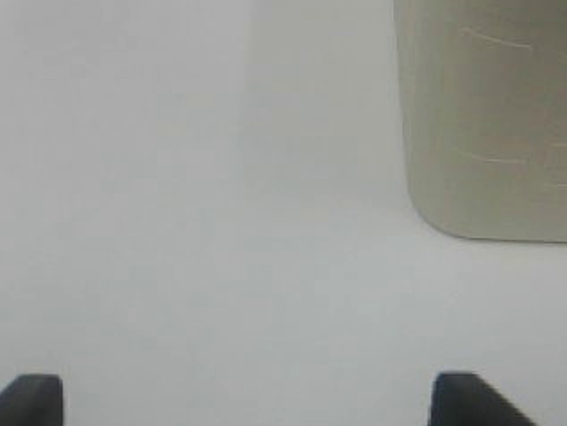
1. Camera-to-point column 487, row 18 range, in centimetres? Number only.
32.8
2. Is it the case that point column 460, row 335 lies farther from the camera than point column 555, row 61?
Yes
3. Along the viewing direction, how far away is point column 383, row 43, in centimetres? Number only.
53.8
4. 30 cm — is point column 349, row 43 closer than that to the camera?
No
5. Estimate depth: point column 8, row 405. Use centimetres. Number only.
10.4
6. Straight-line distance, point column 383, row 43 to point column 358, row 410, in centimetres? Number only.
24.3
